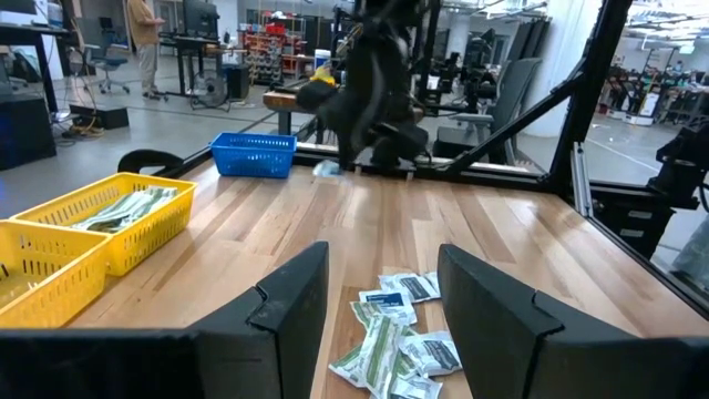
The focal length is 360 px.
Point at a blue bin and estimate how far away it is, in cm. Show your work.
Position in the image: (255, 155)
Edge pixels: (212, 153), (291, 157)
Span in pixels = sqrt((291 - 212)^2 + (157 - 153)^2) = 79 px
Real span: about 14.0 cm
Distance = focal length * real span / span in pixels = 360 * 14.0 / 79 = 63.8 cm
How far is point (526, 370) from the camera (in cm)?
6.3
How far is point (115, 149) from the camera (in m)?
3.016
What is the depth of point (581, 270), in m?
0.469
